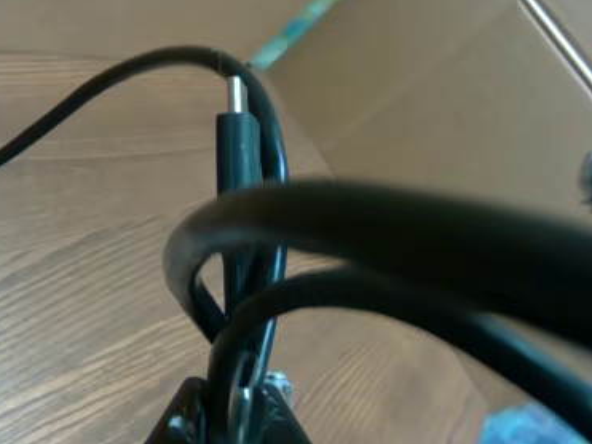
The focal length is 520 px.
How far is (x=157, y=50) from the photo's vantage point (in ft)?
2.531

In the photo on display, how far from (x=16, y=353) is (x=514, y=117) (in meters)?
0.824

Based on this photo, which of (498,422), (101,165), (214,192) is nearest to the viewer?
(101,165)

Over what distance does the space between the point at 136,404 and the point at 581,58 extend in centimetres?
81.6

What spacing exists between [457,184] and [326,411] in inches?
19.59

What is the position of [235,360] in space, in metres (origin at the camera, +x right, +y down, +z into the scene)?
(-0.010, 0.023, 0.084)

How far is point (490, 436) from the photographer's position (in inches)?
41.61

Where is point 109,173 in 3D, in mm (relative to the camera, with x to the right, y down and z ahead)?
(-228, -59, 610)

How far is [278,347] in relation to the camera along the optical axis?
66.8cm

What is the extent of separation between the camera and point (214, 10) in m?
0.803

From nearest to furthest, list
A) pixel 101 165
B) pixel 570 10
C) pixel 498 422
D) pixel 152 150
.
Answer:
pixel 101 165 < pixel 152 150 < pixel 570 10 < pixel 498 422

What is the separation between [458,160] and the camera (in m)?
0.962

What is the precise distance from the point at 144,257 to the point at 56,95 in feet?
0.775

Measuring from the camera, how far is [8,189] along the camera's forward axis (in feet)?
1.624

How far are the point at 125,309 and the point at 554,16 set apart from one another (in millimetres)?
782

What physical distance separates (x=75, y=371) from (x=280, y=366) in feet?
0.897

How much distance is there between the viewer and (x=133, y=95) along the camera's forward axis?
2.389 ft

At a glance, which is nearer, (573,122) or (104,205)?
(104,205)

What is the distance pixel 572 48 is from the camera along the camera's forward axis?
2.791ft

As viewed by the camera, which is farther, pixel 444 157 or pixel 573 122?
pixel 444 157

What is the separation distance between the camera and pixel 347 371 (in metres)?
0.751

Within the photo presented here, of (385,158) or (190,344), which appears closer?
(190,344)

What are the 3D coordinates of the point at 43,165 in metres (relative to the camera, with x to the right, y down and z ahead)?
(-0.279, -0.063, 0.545)
